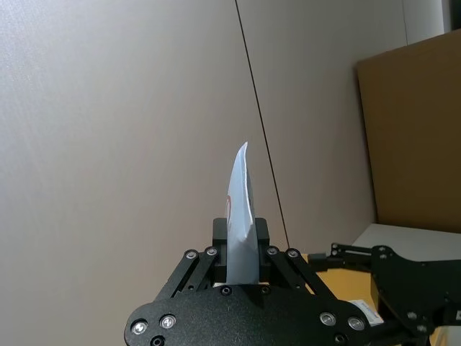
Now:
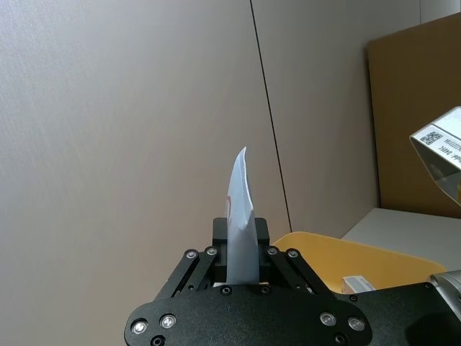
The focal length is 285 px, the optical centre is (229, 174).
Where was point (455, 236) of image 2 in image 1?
[455, 251]
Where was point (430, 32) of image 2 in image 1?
[416, 51]
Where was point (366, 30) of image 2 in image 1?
[355, 50]
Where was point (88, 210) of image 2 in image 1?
[84, 246]
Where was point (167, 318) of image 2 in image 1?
on the gripper
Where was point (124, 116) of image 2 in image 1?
[120, 149]
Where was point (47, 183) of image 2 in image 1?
[41, 221]
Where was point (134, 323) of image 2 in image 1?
on the gripper
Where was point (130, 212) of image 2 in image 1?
[127, 245]
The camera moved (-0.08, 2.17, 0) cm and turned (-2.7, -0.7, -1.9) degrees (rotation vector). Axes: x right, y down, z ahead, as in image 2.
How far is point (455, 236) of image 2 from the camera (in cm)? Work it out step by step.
In image 1: (455, 251)
Lens distortion: small
Without the rotation = (455, 251) rotated by (2.7, 0.7, 1.9) degrees = (455, 245)
Parallax in y = 245 - 236 = 9 px, too small to triangulate
Estimated depth ≈ 69.4 cm
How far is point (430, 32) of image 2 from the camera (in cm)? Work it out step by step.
In image 1: (416, 51)
Lens distortion: small
Without the rotation = (416, 51) rotated by (2.7, 0.7, 1.9) degrees = (429, 40)
Parallax in y = 40 - 32 = 8 px, too small to triangulate
Estimated depth ≈ 68.6 cm
